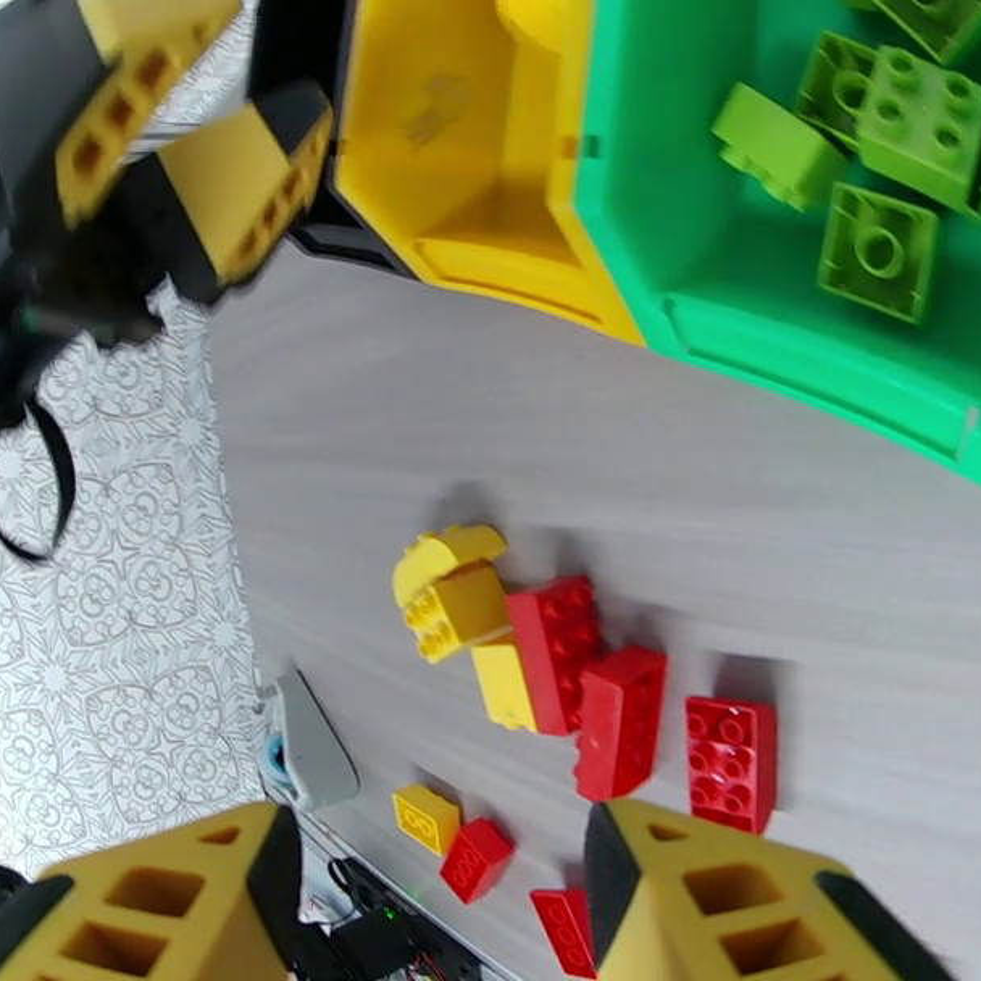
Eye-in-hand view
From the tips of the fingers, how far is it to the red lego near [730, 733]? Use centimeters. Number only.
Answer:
16.5
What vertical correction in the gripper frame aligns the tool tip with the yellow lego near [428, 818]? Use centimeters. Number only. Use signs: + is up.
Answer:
-28.3
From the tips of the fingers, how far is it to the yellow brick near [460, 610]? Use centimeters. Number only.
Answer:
22.6
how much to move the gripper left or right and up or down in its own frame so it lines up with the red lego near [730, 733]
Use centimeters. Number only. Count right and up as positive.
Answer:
(9.8, -9.0)
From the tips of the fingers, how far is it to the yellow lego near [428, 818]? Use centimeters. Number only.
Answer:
35.0
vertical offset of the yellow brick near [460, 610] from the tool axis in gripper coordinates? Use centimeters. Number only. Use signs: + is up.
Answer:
-10.7
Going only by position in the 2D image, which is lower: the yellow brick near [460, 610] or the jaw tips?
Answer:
the jaw tips
